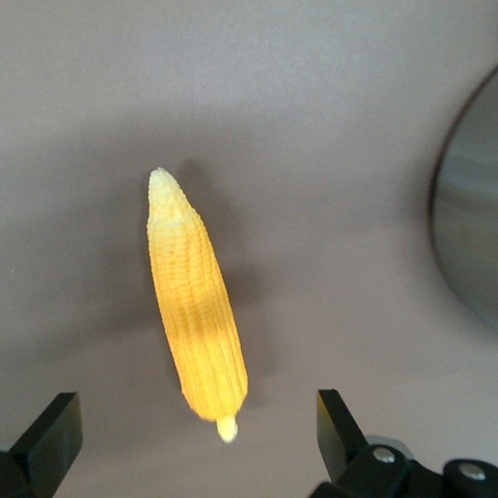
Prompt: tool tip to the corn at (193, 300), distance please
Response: My estimate: 104 millimeters.

